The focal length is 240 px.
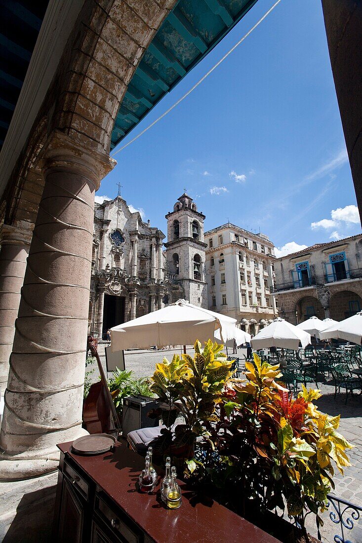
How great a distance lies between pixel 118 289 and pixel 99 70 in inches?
899

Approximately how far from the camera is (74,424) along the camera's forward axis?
238 centimetres

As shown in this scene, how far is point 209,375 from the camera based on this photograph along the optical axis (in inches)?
72.0

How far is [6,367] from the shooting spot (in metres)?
4.52

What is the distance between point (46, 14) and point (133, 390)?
5886 mm

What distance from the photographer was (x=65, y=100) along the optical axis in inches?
110

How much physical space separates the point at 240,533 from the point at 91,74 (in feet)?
13.3

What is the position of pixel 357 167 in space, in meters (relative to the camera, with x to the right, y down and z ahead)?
(0.49, -0.29, 0.67)

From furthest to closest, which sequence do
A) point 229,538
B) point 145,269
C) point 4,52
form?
point 145,269 → point 4,52 → point 229,538

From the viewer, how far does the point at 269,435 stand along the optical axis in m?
1.59

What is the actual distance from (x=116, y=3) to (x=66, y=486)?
14.7 ft

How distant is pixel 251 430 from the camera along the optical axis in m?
1.65

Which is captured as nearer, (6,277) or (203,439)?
(203,439)

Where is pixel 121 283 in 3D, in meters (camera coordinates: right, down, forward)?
(-6.19, 1.20, 25.03)

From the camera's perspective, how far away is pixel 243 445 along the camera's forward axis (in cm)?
162

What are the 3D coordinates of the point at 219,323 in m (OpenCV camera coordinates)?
(0.70, 0.95, 4.45)

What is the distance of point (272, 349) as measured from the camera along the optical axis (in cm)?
1368

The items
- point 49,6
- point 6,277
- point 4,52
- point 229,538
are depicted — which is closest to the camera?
point 229,538

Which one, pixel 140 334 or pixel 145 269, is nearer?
pixel 140 334

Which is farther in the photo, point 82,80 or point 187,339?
point 187,339

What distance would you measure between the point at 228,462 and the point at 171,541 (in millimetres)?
718

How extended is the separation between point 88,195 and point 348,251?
90.9ft

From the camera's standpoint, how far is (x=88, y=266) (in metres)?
2.78
